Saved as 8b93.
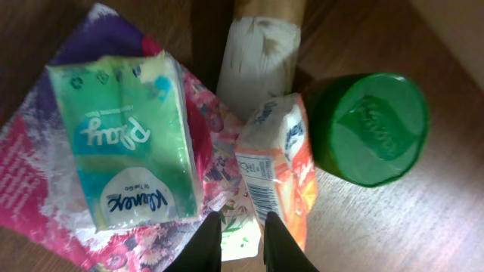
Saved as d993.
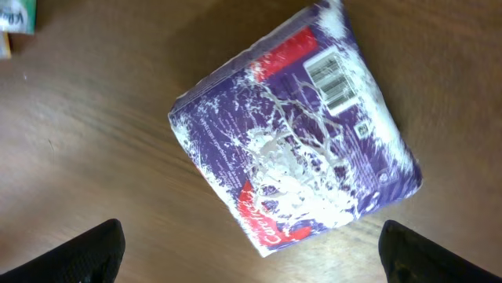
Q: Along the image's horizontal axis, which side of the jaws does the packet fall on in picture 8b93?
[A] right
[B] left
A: B
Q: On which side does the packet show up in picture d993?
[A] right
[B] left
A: B
